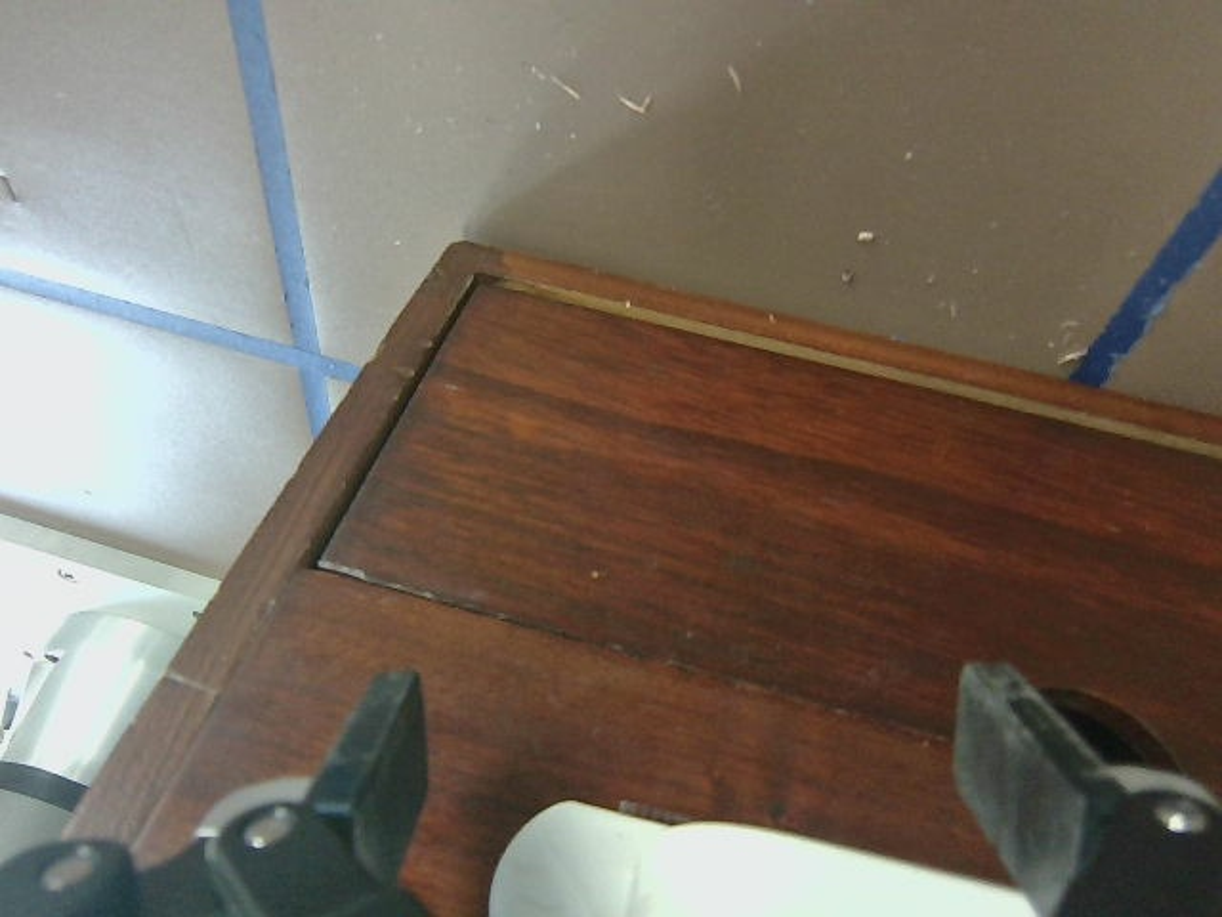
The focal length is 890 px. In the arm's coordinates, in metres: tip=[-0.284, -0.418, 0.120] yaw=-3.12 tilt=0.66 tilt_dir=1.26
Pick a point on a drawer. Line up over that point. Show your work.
Drawer: at (764, 533)
Where the gripper would land: (787, 265)
Offset right in the image ≈ 0.008 m (as if seen from straight overhead; perspective puts the point's pixel left of the landing spot)
Offset up in the image ≈ -0.017 m
Image right, in the arm's axes = (cos(yaw), sin(yaw)) = (cos(-3.12), sin(-3.12)) = (-1.000, -0.022)
Image up, in the arm's axes = (-sin(yaw), cos(yaw)) = (0.022, -1.000)
Move = offset right × image right + offset up × image up = 0.008 × (-1.000, -0.022) + (-0.017) × (0.022, -1.000) = (-0.008, 0.017) m
New position = tip + move = (-0.284, -0.418) + (-0.008, 0.017) = (-0.292, -0.401) m
Distance to move = √((-0.008)² + 0.017²) = 0.019 m
Lined up to begin with (within 0.02 m)? 0.019 < 0.02, so yes
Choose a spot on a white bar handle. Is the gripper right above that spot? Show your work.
White bar handle: at (640, 872)
Where the gripper would land: (787, 265)
Offset right in the image ≈ -0.001 m
Offset up in the image ≈ -0.018 m
Image right, in the arm's axes = (cos(yaw), sin(yaw)) = (cos(-3.12), sin(-3.12)) = (-1.000, -0.022)
Image up, in the arm's axes = (-sin(yaw), cos(yaw)) = (0.022, -1.000)
Move = offset right × image right + offset up × image up = -0.001 × (-1.000, -0.022) + (-0.018) × (0.022, -1.000) = (0.001, 0.018) m
New position = tip + move = (-0.284, -0.418) + (0.001, 0.018) = (-0.283, -0.400) m
Distance to move = √(0.001² + 0.018²) = 0.018 m
Lined up (within 0.02 m)? 0.018 < 0.02, so yes
